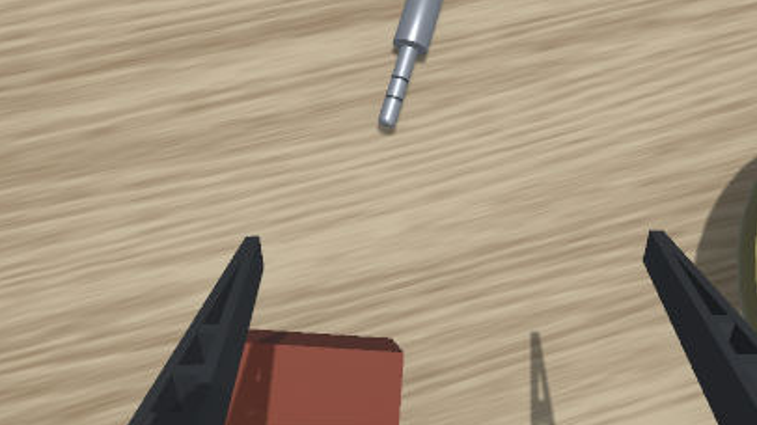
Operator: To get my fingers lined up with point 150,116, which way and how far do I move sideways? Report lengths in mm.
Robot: left 97 millimetres
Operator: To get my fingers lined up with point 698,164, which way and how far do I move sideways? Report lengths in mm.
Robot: right 99 millimetres
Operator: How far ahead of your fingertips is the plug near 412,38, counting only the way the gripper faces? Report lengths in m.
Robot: 0.111 metres
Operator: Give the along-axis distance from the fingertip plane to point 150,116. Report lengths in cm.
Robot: 9.7 centimetres
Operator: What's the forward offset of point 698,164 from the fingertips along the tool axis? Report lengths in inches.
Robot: 3.9 inches
